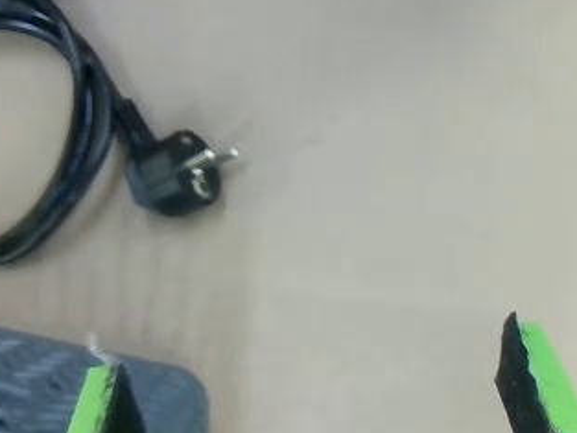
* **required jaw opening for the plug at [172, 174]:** 1.8 in
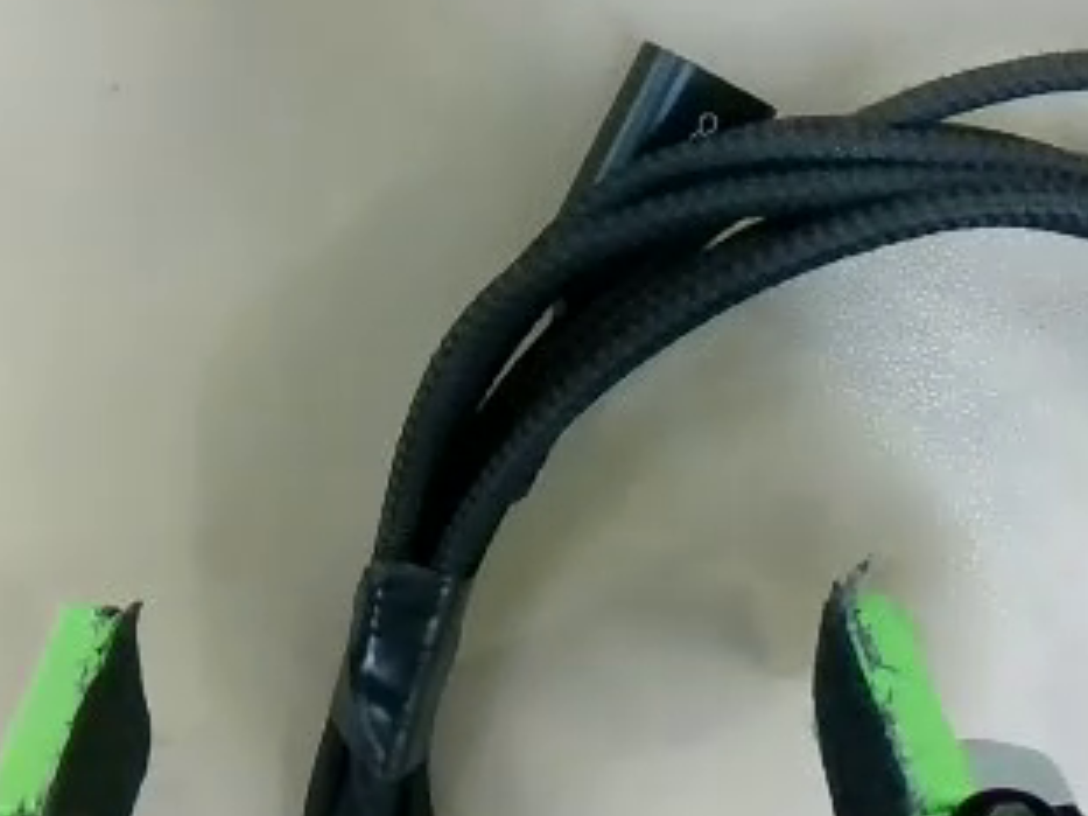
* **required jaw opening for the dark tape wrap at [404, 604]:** 0.5 in
